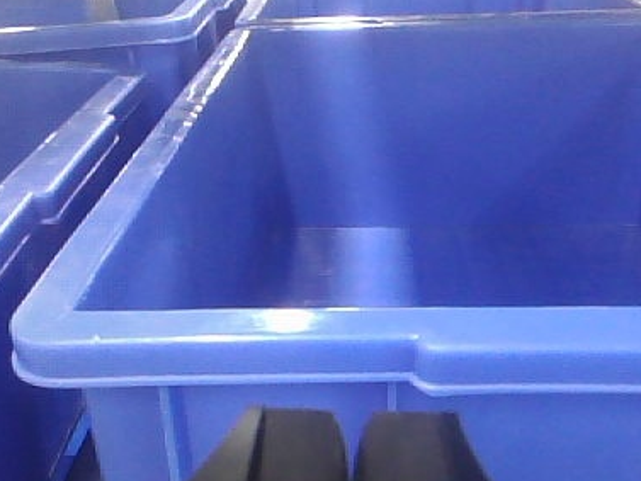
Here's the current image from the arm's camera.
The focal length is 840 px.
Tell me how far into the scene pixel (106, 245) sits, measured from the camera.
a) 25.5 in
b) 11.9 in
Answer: b
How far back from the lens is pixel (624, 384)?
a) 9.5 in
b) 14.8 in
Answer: a
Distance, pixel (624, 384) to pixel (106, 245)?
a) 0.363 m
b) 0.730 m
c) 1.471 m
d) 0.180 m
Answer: d
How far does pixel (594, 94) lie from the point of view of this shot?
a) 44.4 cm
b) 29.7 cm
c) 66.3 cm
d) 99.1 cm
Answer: c
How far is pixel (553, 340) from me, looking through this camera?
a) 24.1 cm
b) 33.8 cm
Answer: a
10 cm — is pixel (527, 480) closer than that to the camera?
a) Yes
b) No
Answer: b
